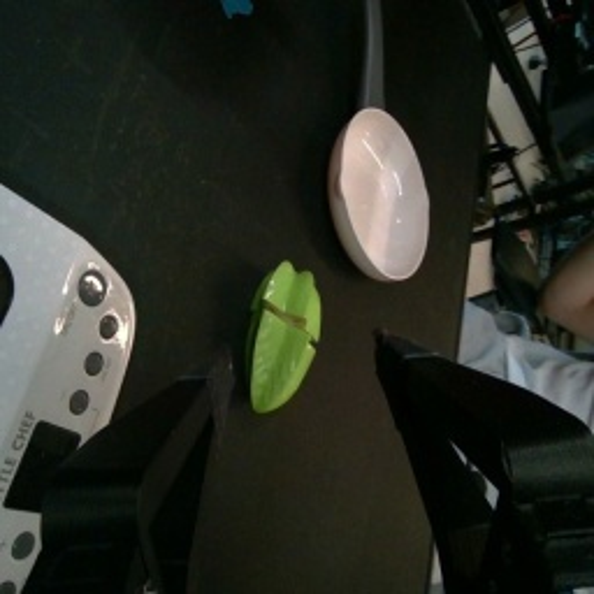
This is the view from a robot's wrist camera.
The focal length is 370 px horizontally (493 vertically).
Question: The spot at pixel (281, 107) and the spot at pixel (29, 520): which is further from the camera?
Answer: the spot at pixel (281, 107)

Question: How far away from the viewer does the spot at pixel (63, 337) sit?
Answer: 14.9 cm

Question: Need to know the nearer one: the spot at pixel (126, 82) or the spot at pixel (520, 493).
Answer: the spot at pixel (520, 493)

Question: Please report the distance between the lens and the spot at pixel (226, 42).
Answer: 24.2 cm

